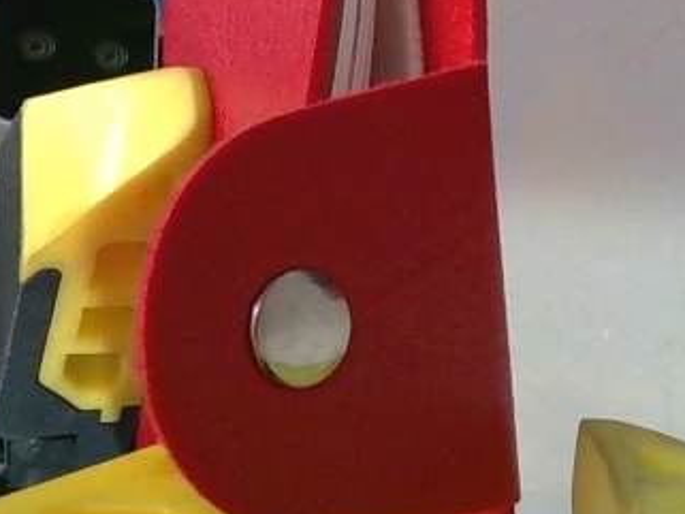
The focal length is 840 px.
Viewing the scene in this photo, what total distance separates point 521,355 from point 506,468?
1.329 ft

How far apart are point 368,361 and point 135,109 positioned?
3.07 inches

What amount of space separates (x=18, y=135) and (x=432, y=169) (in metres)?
0.097

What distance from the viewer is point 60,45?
0.213 m

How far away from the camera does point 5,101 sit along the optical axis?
0.206 m

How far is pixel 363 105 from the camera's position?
0.253 ft

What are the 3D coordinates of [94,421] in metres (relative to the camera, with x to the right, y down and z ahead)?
(-0.044, 0.029, 0.161)

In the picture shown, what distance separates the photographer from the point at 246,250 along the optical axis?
0.074 m

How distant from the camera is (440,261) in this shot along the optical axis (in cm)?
7.8

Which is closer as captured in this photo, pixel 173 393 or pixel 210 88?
pixel 173 393

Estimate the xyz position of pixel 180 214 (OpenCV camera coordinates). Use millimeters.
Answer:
(-14, -4, 72)

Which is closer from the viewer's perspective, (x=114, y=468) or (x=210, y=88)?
(x=114, y=468)

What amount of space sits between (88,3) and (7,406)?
0.368 ft

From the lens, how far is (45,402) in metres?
0.154

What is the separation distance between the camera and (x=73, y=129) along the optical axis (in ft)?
0.462

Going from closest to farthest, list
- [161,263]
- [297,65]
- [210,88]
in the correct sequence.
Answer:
1. [161,263]
2. [297,65]
3. [210,88]

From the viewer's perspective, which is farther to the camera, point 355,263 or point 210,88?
point 210,88

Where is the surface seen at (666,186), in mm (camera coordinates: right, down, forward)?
(141, -30, 354)

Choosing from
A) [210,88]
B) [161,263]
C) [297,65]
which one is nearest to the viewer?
[161,263]

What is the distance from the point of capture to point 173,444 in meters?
0.073

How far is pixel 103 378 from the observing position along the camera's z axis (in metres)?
0.157

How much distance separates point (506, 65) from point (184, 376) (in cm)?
46.8

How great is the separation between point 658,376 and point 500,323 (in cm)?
30.6
